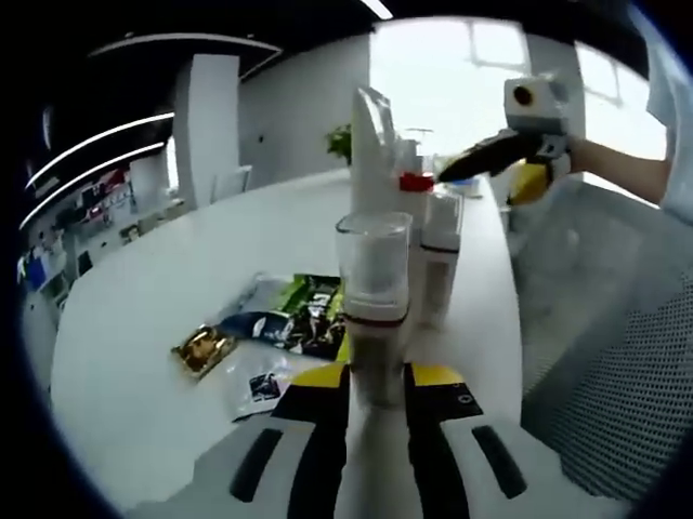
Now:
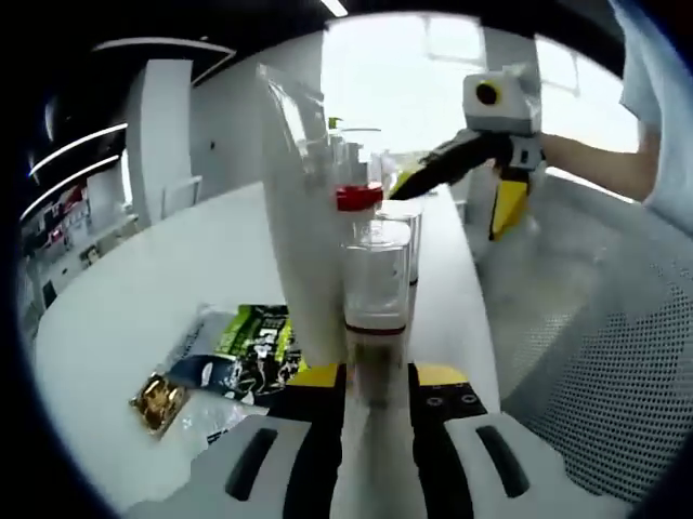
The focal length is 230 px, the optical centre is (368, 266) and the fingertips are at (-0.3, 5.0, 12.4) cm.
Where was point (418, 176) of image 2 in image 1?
[462, 162]
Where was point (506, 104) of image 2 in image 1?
[538, 105]
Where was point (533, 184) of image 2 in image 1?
[556, 172]
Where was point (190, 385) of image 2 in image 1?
[240, 336]
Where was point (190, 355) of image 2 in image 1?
[243, 311]
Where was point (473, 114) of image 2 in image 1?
[512, 113]
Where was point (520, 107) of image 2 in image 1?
[551, 108]
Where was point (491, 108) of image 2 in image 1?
[526, 108]
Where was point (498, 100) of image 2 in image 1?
[532, 101]
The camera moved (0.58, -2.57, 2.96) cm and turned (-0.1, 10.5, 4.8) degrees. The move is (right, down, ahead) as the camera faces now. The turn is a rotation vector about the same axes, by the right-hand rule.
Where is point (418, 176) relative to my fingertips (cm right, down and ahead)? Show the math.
In image 1: (462, 162)
Lens distortion: noticeable, but triangulation still works here
Corrected for the turn = (462, 162) rotated by (0.1, -10.5, -4.8) degrees = (407, 161)
Disparity in y = 161 - 176 = -15 px
Pixels from centre = 161 - 266 = -105 px
Depth = (focal length * move down - pixels from centre * move ahead) / disparity = (230 * (-2.57) - (-105) * 2.96) / (-15) = (-591.1 - (-310.8)) / (-15) = -280.3 / (-15) = 18.7 cm
Right of the camera: about 4.4 cm
Down from the camera: about -7.9 cm
Offset = (right, down, depth) - fingertips = (4.4, -7.9, 18.7) - (-0.3, 5.0, 12.4) = (4.7, -12.9, 6.3) cm
Between the fingers? no
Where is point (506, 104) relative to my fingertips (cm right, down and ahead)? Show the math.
In image 1: (538, 105)
Lens distortion: too large to triangulate
Depth by eye: about 14.0 cm
Right of the camera: about 12.5 cm
Down from the camera: about -14.7 cm
Offset = (right, down, depth) - fingertips = (12.5, -14.7, 14.0) - (-0.3, 5.0, 12.4) = (12.8, -19.7, 1.6) cm
Between the fingers? no
